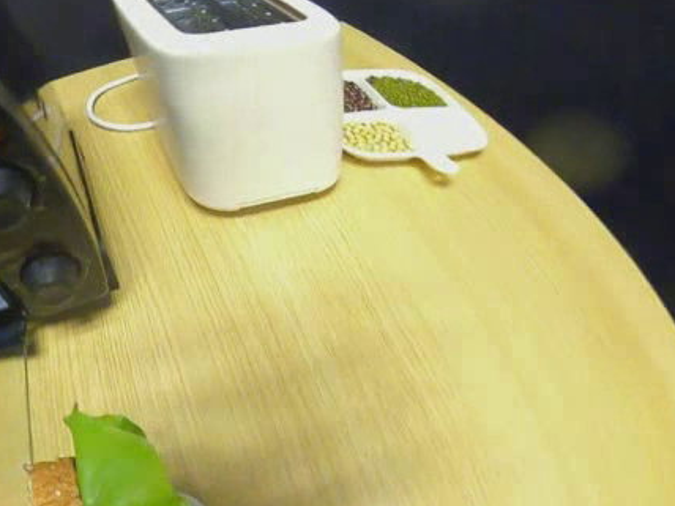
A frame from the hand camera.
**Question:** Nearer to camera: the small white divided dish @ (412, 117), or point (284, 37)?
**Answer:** Point (284, 37).

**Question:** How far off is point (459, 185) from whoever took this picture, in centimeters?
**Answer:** 41.4 centimeters.

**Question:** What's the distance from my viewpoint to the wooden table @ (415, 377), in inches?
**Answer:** 11.7 inches.

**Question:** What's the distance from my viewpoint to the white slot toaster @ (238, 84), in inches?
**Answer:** 11.1 inches.

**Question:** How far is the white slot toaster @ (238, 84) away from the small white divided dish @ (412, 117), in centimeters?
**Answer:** 19.8 centimeters.

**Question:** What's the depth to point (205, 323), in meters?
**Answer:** 0.306 meters.

